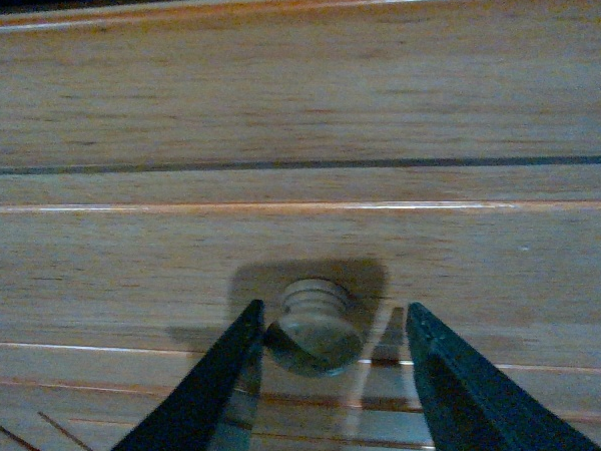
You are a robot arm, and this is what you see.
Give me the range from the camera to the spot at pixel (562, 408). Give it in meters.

0.139 m

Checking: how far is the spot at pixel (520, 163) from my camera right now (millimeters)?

75 mm

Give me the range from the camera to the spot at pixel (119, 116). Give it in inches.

3.0 in

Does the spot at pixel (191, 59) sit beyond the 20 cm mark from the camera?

no

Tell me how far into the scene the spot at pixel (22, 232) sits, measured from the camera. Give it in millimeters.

99 mm

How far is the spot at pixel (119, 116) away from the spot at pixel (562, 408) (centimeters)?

16.5 cm

